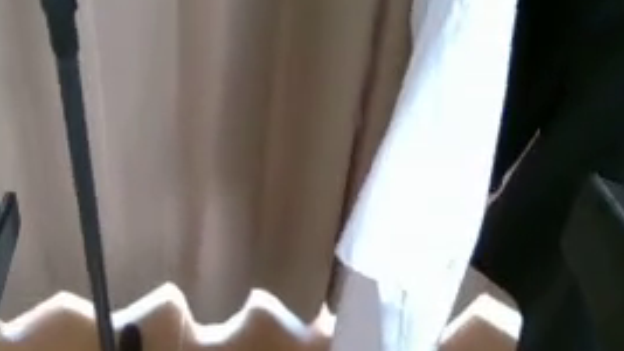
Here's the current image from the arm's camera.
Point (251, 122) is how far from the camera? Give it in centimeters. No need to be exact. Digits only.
109
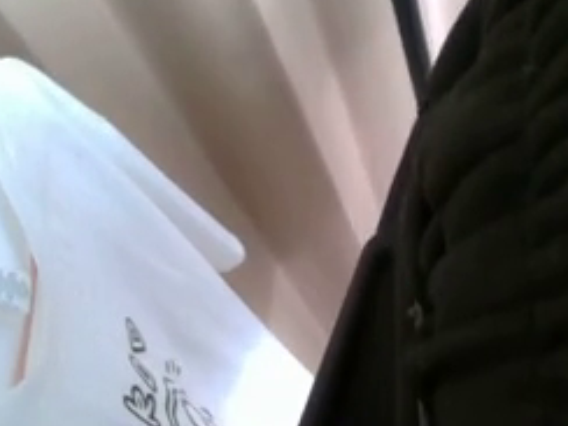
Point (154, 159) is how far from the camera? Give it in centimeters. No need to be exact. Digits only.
83
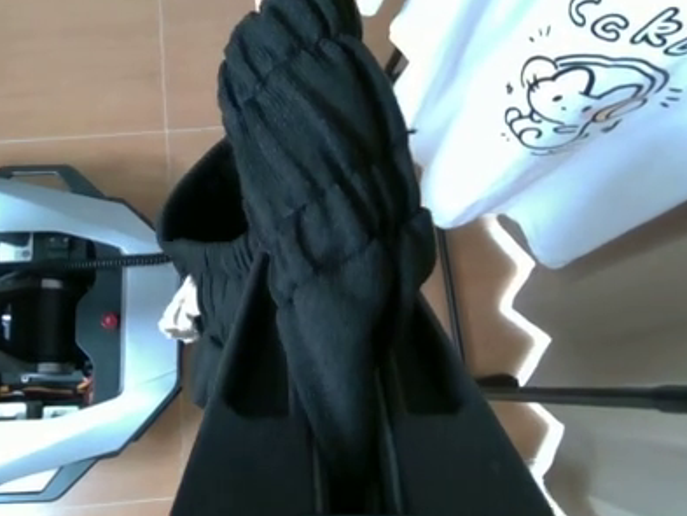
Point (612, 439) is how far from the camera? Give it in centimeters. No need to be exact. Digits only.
113
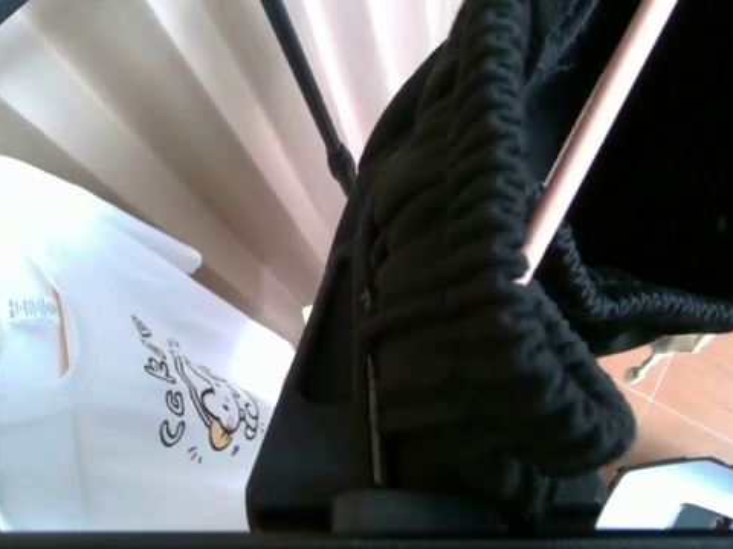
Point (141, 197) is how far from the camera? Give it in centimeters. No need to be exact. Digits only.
72
